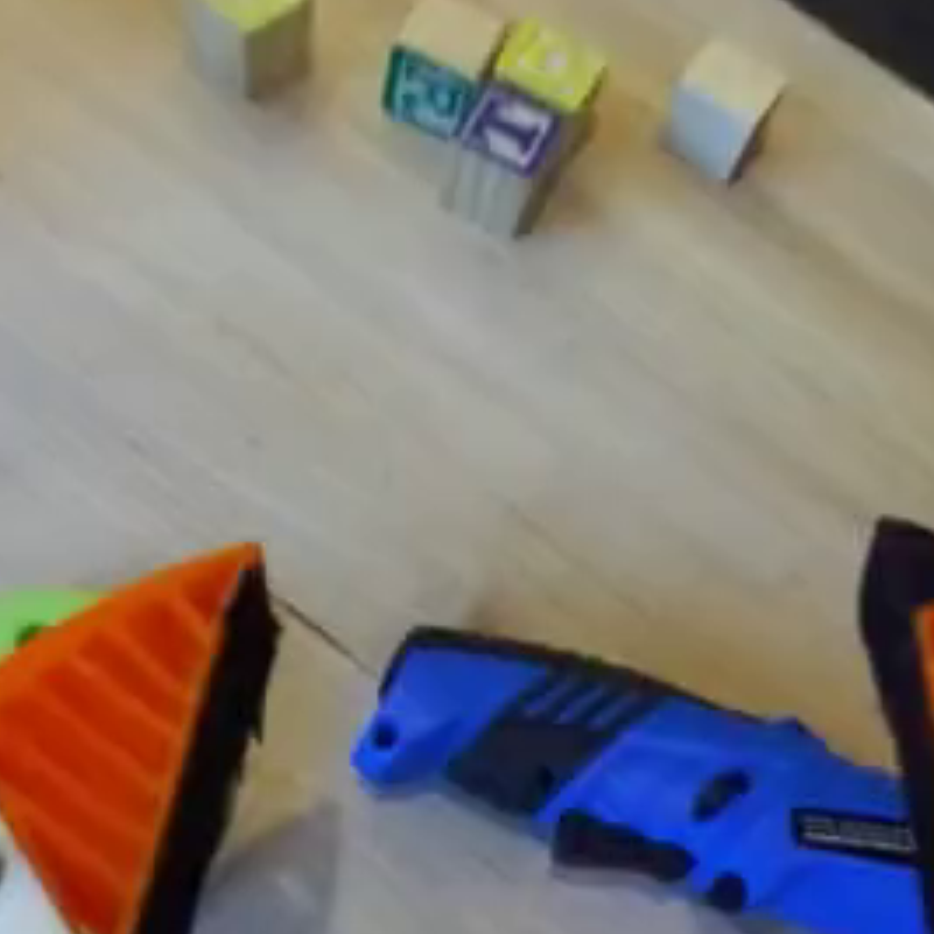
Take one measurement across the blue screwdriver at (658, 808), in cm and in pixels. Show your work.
Real size ≈ 4.6 cm
Edge pixels: (638, 877), (692, 697)
Size in the image = √((692 - 638)² + (877 - 697)²) = 188 px
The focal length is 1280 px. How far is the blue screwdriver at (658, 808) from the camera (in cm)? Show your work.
Depth = focal length × real size / size in the image = 1280 × 4.6 / 188 = 31.3 cm
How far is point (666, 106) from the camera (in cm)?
45.9
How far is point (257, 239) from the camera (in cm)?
39.7
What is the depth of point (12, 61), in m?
0.405
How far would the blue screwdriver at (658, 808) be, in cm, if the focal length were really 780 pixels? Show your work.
Depth = focal length × real size / size in the image = 780 × 4.6 / 188 = 19.1 cm
